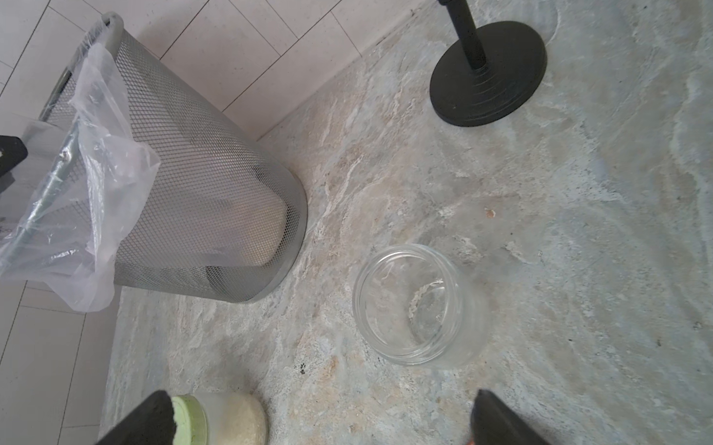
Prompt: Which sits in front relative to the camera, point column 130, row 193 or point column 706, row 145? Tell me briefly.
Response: Point column 130, row 193, by the look of it.

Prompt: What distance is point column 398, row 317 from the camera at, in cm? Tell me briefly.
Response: Roughly 34.4 cm.

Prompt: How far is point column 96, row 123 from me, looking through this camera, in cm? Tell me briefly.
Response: Looks like 21.3 cm.

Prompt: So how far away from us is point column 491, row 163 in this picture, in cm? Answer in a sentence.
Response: Its depth is about 34.9 cm.

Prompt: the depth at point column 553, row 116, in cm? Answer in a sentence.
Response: Point column 553, row 116 sits about 33.3 cm away.

